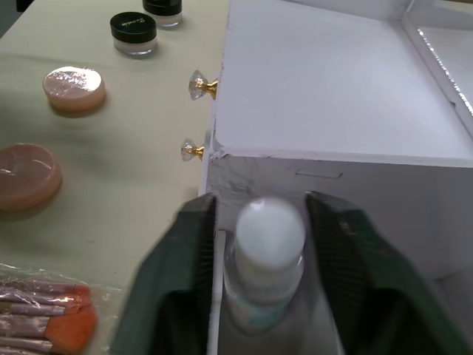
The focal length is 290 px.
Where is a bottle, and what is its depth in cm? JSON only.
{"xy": [263, 264], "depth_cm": 9.3}
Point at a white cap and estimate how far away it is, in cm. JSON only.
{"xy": [270, 233], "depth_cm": 9.3}
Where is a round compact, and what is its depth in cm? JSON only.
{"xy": [30, 171], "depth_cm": 20.0}
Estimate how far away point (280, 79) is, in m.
0.140
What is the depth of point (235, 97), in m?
0.127
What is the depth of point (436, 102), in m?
0.143
